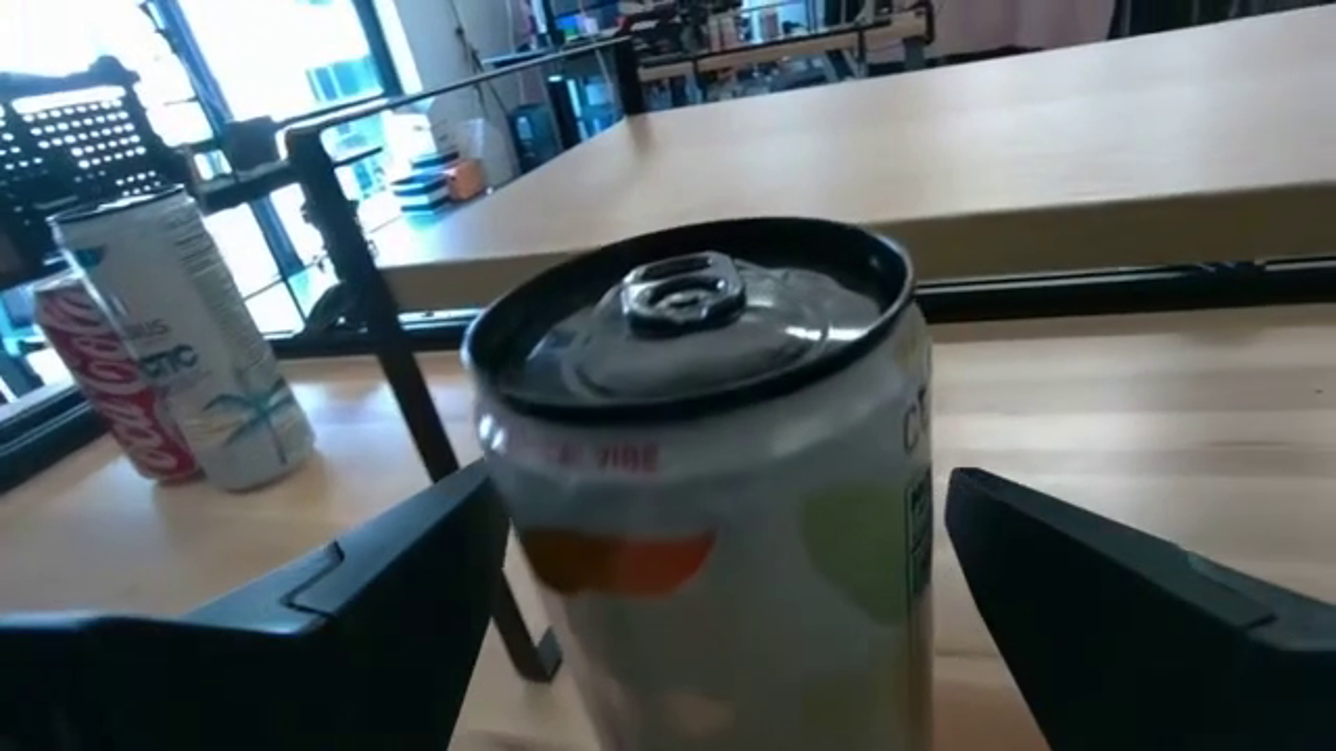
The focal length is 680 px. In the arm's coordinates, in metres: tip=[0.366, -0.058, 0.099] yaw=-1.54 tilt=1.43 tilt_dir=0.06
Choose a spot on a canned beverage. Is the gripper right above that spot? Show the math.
Canned beverage: pixel (702, 366)
Spot straight below the gripper: (746, 489)
Offset right in the image ≈ -0.001 m
Offset up in the image ≈ -0.014 m (measured parallel to the ground, though from here the point appears above the landing spot)
Image right, in the arm's axes = (cos(yaw), sin(yaw)) = (cos(-1.54), sin(-1.54)) = (0.031, -1.000)
Image up, in the arm's axes = (-sin(yaw), cos(yaw)) = (1.000, 0.031)
Move = offset right × image right + offset up × image up = -0.001 × (0.031, -1.000) + (-0.014) × (1.000, 0.031) = (-0.014, 0.001) m
Goal = tip + move = (0.366, -0.058) + (-0.014, 0.001) = (0.352, -0.057) m
Distance to move = √((-0.014)² + 0.001²) = 0.014 m
Lined up (within 0.02 m)? 0.014 < 0.02, so yes
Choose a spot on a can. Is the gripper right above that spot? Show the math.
Can: pixel (136, 243)
Spot straight below the gripper: (746, 489)
Offset right in the image ≈ -0.260 m
Offset up in the image ≈ 0.209 m
Image right, in the arm's axes = (cos(yaw), sin(yaw)) = (cos(-1.54), sin(-1.54)) = (0.031, -1.000)
Image up, in the arm's axes = (-sin(yaw), cos(yaw)) = (1.000, 0.031)
Move = offset right × image right + offset up × image up = -0.260 × (0.031, -1.000) + 0.209 × (1.000, 0.031) = (0.201, 0.266) m
Goal = tip + move = (0.366, -0.058) + (0.201, 0.266) = (0.567, 0.208) m
Distance to move = √(0.201² + 0.266²) = 0.333 m
Lined up (within 0.02 m)? 0.333 ≥ 0.02, so no
